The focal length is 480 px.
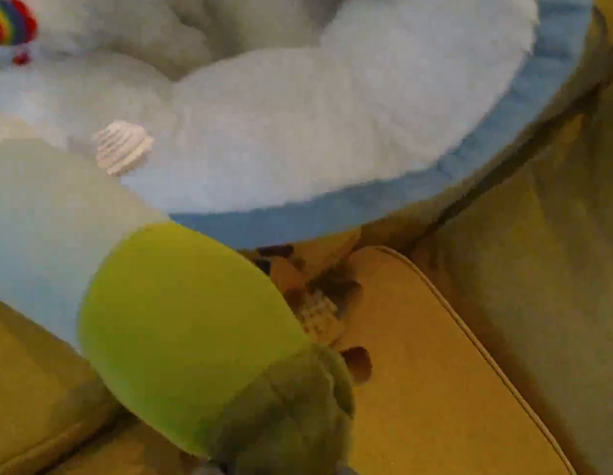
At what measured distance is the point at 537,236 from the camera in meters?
0.459

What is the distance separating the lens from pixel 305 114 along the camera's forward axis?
0.231 meters

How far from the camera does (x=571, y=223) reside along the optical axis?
44.2 cm

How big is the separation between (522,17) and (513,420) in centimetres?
35.5

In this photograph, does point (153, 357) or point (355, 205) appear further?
point (355, 205)

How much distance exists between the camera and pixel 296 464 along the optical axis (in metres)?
0.084

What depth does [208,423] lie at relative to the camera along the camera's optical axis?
0.285ft

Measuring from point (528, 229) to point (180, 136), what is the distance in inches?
14.17

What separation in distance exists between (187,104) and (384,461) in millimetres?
279

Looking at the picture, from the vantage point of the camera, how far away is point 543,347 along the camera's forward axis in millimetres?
443

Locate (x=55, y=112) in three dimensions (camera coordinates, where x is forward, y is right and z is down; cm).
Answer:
(23.7, -12.6, -6.6)

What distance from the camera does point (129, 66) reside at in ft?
0.868

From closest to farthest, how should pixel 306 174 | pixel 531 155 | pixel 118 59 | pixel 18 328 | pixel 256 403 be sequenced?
pixel 256 403
pixel 306 174
pixel 118 59
pixel 18 328
pixel 531 155

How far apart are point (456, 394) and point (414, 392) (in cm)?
4.5

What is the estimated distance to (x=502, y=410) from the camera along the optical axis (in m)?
0.411

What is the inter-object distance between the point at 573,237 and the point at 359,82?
1.026 feet

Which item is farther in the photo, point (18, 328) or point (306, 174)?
point (18, 328)

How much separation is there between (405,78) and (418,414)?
26.8cm

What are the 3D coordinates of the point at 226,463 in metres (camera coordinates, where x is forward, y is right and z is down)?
(0.086, -0.015, 0.043)

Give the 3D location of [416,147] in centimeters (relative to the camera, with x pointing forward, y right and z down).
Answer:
(22.1, 4.9, -4.1)

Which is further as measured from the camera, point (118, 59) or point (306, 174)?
point (118, 59)

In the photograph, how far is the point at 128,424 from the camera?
31.6cm

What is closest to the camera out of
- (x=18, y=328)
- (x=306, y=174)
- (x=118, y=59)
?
(x=306, y=174)
